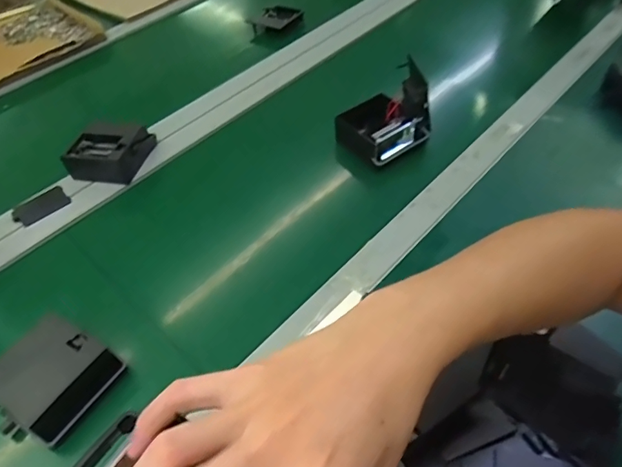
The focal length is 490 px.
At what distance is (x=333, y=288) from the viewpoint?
50.7 centimetres

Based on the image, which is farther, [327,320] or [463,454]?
[327,320]

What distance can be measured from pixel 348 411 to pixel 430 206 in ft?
1.30

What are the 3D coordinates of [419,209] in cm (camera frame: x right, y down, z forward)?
(12.6, -2.7, 56.7)

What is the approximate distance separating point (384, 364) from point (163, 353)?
0.90 meters

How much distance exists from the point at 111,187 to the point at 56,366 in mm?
283

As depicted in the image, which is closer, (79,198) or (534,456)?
(534,456)

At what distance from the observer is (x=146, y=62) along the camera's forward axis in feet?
3.27

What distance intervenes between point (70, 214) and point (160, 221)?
1.173ft

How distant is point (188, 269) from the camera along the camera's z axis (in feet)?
3.43

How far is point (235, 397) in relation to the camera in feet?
0.73

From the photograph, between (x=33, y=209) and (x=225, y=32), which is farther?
(x=225, y=32)

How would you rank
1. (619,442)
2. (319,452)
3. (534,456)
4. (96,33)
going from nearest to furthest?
1. (319,452)
2. (534,456)
3. (619,442)
4. (96,33)

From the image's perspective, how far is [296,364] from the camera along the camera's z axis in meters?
0.23

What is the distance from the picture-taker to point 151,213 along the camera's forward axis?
0.96m

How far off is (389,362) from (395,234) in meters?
0.32

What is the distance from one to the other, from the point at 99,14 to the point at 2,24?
199 mm

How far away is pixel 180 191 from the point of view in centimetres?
95.1

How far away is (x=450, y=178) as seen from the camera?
599 millimetres

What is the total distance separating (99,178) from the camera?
0.64 m

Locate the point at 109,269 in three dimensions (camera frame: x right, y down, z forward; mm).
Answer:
(-402, 73, 970)

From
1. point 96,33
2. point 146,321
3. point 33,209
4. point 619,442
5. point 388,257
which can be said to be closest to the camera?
point 619,442

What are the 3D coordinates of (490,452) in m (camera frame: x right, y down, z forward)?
(0.134, 0.164, 0.365)
